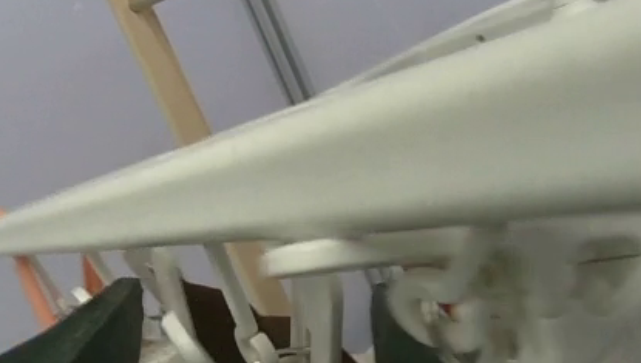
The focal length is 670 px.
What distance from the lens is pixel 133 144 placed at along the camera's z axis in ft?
2.560

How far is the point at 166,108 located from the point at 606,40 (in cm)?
42.2

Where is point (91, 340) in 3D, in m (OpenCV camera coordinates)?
(-0.036, 0.025, 0.101)

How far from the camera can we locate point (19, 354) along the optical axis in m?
0.094

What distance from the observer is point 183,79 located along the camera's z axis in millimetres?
455

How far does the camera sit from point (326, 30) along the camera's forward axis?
2.690 feet

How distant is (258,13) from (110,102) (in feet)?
0.740

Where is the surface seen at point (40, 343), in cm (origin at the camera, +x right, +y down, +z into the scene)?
(-4.4, 2.5, 9.9)

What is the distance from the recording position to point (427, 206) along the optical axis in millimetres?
74

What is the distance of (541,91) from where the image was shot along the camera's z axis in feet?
0.206

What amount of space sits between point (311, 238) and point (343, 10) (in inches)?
28.58

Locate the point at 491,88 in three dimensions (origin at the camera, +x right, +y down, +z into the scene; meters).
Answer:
(0.016, -0.009, 0.066)

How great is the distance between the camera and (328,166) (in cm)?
8.2

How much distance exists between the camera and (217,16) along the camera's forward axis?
0.839 metres

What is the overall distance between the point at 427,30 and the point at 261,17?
242mm

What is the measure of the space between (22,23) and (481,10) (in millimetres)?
473

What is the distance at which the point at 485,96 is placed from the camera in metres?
0.066
